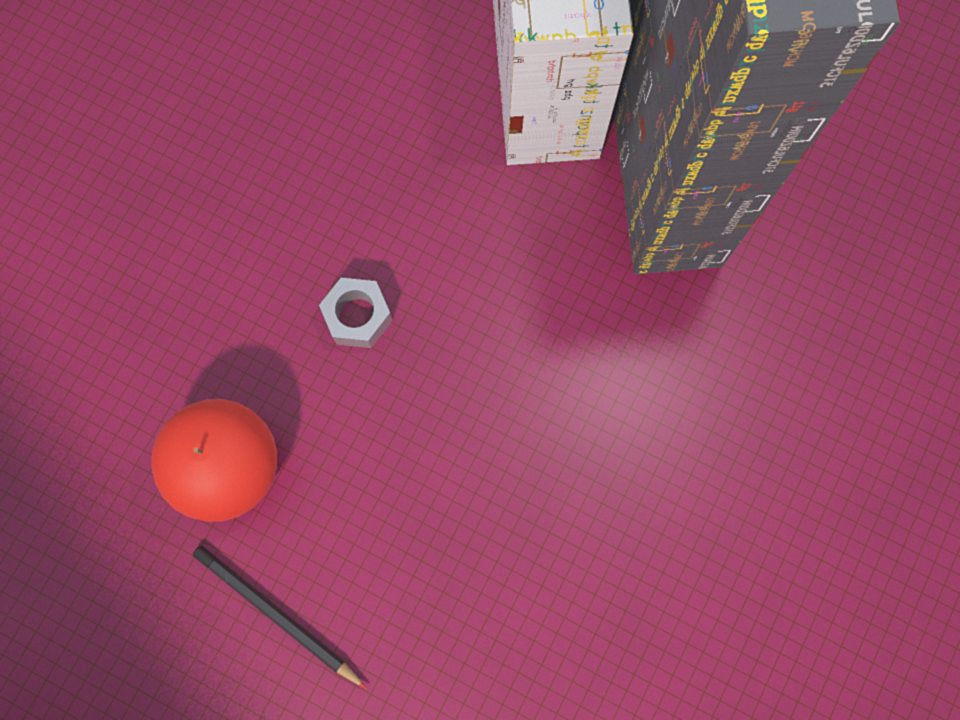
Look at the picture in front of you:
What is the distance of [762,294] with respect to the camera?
68.2 centimetres

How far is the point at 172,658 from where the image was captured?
0.632 metres

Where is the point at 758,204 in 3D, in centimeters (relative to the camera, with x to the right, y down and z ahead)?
(15.2, -8.5, 57.6)

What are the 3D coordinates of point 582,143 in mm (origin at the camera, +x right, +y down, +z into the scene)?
(66, -138, 677)

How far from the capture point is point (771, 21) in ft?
1.293

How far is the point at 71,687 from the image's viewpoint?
629 mm

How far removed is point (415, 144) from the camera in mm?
705

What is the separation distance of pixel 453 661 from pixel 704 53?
1.231 ft

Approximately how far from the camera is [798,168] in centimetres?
70.2

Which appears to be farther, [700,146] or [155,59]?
[155,59]

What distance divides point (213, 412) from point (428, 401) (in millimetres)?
135

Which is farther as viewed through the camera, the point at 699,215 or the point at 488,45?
the point at 488,45

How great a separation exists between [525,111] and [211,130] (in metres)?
0.222

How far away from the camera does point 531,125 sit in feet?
2.116

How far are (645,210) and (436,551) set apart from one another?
0.791 feet

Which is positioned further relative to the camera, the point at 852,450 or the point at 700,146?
the point at 852,450

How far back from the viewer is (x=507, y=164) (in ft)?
2.298
